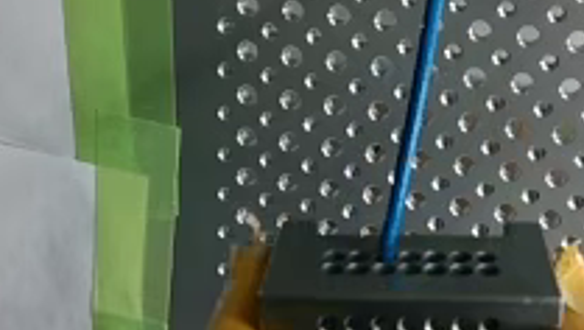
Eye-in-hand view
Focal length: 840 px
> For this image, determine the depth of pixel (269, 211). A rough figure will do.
Approximately 0.40 m.
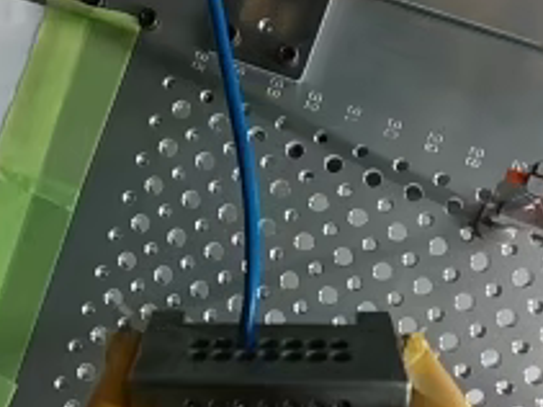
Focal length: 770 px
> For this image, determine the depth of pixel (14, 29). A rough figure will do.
Approximately 0.40 m.
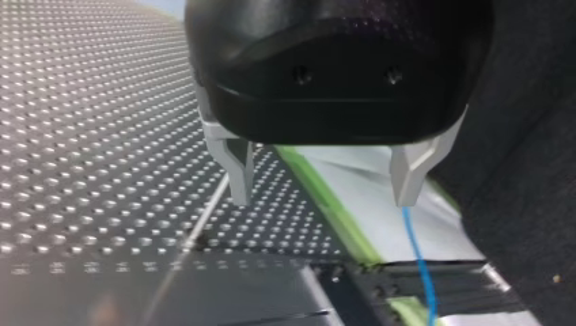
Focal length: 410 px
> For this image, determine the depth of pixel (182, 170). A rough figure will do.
Approximately 0.42 m.
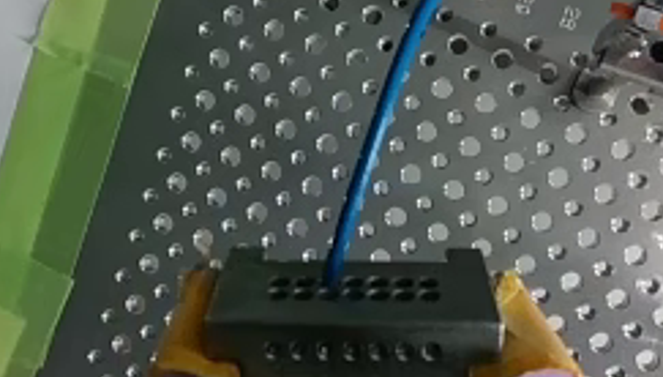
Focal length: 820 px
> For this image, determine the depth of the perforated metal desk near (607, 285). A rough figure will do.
Approximately 0.35 m.
